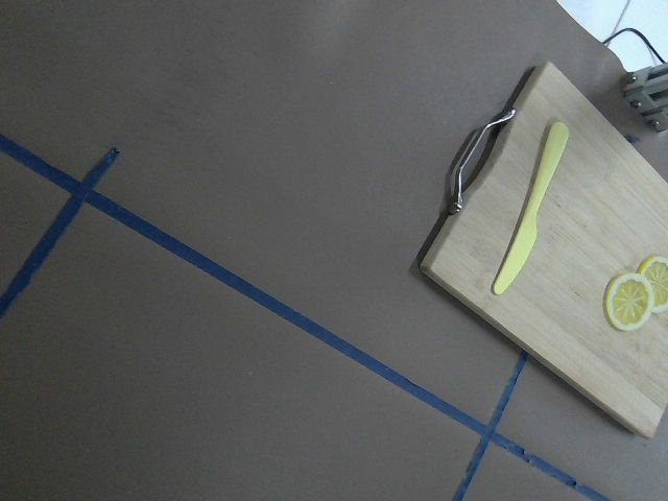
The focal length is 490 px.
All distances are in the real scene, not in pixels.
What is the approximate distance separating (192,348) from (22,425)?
0.119 m

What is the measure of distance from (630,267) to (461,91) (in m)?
0.255

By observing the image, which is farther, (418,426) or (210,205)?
(418,426)

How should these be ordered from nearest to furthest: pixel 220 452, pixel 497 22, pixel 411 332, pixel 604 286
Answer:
pixel 220 452 → pixel 411 332 → pixel 497 22 → pixel 604 286

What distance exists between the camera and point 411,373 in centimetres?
42.5

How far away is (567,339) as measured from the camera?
18.43 inches

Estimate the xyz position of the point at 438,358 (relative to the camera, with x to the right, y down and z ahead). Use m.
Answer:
(0.094, 0.094, 0.435)

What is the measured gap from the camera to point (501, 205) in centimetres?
44.0

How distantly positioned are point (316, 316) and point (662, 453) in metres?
0.439

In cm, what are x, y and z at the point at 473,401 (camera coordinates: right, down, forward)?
(12.8, 13.7, 44.8)

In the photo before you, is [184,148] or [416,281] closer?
[184,148]

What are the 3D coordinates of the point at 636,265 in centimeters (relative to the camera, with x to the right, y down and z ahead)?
(31.1, 1.3, 50.0)

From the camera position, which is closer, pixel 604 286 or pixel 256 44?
pixel 256 44

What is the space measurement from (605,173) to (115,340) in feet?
1.545

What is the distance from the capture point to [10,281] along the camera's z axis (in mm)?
320

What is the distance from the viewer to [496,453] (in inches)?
18.01

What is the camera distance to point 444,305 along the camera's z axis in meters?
0.437

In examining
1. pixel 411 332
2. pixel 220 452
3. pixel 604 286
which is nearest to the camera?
pixel 220 452

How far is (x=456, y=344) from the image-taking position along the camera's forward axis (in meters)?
0.441

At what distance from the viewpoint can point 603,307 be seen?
0.483 metres

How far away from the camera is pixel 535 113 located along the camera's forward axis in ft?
1.488

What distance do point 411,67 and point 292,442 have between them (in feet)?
1.086

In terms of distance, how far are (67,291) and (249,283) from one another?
0.411ft
